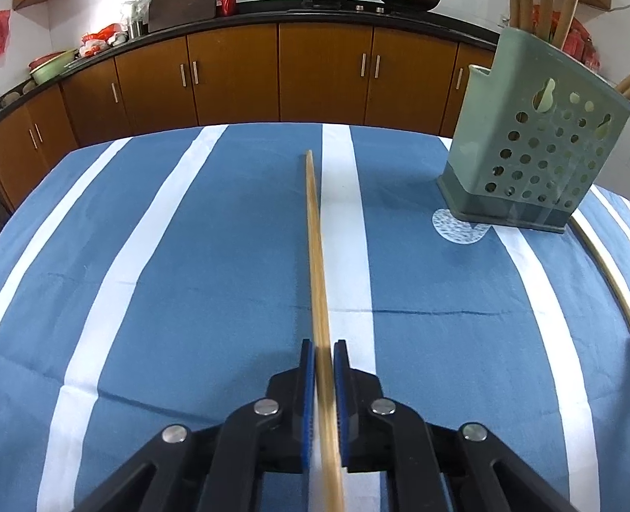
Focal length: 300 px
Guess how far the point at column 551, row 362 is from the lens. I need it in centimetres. 11.9
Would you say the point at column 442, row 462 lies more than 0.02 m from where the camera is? Yes
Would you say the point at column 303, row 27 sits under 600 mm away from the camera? No
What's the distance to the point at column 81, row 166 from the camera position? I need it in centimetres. 26.2
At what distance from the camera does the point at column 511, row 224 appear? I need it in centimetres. 19.7
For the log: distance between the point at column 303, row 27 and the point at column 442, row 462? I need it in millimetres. 1297
